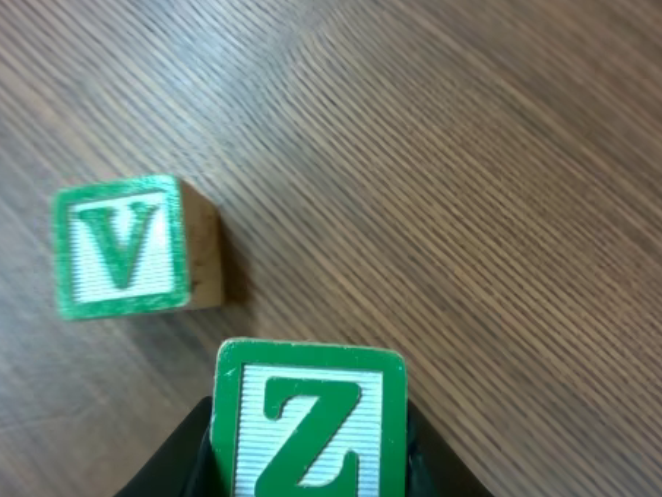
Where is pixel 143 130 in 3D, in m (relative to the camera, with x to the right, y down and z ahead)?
(-0.055, -0.035, 0.136)

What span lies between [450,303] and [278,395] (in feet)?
0.221

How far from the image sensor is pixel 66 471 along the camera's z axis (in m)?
0.127

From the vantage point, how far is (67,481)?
4.98 inches

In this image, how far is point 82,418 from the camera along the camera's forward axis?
5.04 inches

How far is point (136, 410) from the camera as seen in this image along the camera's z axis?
0.128 meters

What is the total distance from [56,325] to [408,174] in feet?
0.355

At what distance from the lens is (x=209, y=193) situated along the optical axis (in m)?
0.134

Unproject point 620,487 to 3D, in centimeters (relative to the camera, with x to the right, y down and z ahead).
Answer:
(7.3, 6.0, 12.2)

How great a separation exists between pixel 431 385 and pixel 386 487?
55 millimetres

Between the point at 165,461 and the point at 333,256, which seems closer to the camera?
the point at 165,461

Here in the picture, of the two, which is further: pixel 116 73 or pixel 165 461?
pixel 116 73

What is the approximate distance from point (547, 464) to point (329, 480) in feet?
0.251

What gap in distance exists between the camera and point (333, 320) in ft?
0.422

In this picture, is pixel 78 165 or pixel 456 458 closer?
pixel 456 458

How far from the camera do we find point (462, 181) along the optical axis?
0.132 metres

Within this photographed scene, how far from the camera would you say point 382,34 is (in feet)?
0.451

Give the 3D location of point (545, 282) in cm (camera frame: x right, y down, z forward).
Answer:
(5.7, 0.9, 12.8)

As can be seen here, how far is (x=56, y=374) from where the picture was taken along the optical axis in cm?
13.0

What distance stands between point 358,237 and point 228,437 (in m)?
0.070
